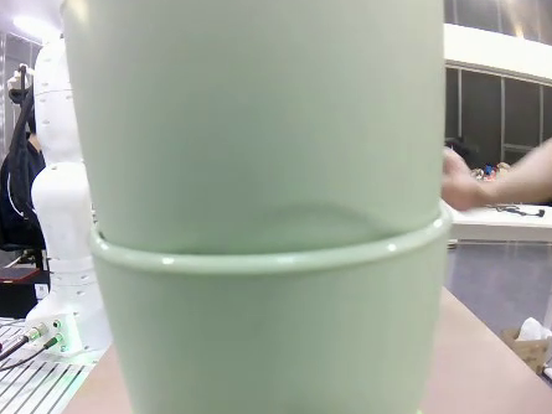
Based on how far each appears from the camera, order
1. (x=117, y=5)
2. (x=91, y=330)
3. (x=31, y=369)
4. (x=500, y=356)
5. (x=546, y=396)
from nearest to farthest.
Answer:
(x=117, y=5) → (x=546, y=396) → (x=500, y=356) → (x=31, y=369) → (x=91, y=330)

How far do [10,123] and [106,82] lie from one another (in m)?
5.215

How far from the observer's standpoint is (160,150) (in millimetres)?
64

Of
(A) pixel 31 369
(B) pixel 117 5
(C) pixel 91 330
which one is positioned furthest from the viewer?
(C) pixel 91 330

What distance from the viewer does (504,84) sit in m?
5.754

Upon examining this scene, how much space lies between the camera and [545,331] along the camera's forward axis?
2258 mm

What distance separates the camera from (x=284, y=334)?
0.218 feet

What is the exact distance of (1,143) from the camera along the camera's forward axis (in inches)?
164.72

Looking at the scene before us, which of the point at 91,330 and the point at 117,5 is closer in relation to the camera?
the point at 117,5

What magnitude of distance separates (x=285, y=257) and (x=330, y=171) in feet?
0.046

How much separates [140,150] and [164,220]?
0.011 meters

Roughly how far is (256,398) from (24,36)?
212.59 inches

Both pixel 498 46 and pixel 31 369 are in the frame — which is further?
pixel 498 46

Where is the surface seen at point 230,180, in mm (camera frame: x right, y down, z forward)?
(-7, -4, 63)

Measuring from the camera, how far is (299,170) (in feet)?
0.207

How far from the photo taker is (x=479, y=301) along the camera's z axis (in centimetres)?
350.8

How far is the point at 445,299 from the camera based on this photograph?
0.815m

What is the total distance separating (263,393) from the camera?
69 mm

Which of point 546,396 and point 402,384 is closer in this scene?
point 402,384

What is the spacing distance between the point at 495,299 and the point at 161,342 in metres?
3.884

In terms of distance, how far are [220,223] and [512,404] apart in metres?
0.530

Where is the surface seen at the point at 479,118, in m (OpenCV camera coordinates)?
(2.931, -1.328, 5.871)

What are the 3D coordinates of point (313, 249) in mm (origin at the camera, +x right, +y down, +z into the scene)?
(6, 6, 66)
